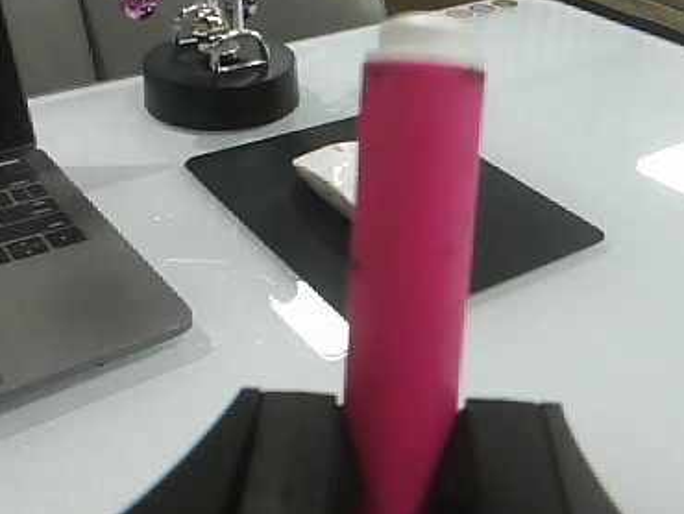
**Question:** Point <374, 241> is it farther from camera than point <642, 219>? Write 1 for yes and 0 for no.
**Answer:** 0

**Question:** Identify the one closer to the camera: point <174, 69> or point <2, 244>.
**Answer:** It's point <2, 244>.

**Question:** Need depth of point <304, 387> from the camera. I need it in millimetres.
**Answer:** The camera is 394 mm from point <304, 387>.

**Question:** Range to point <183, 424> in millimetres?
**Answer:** 375 mm, roughly.

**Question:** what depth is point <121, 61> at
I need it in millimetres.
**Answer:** It's 855 mm away.

